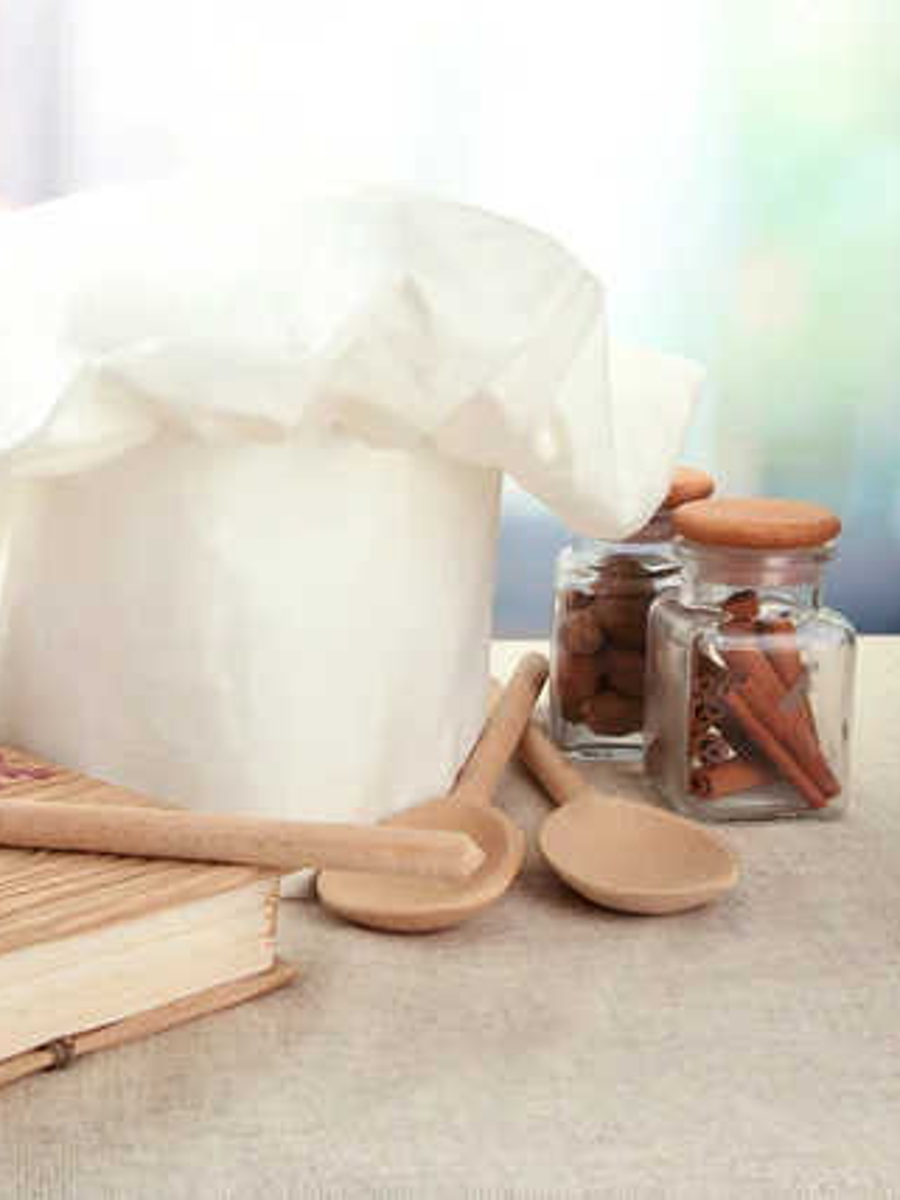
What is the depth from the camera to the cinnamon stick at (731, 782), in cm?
79.3
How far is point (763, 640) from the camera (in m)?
0.79
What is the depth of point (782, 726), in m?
0.78
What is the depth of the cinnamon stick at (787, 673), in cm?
77.4
